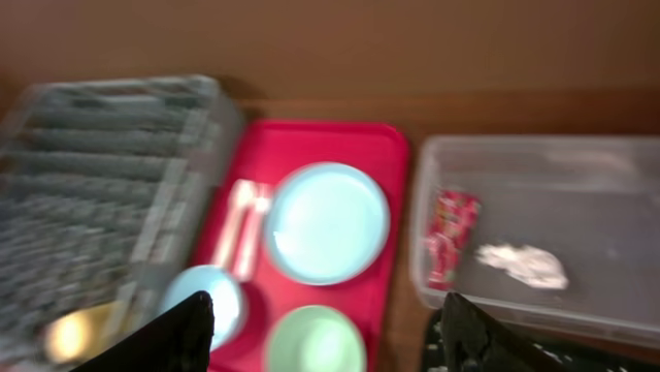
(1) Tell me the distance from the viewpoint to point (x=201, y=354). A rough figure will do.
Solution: 9 cm.
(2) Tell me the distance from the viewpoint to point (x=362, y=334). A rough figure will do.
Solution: 43 cm.
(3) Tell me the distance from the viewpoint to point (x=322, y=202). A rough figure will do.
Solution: 52 cm.
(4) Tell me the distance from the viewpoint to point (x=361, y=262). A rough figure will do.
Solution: 46 cm.
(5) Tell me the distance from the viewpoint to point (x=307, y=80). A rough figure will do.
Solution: 58 cm.
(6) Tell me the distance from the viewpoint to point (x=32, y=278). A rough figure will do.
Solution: 60 cm.
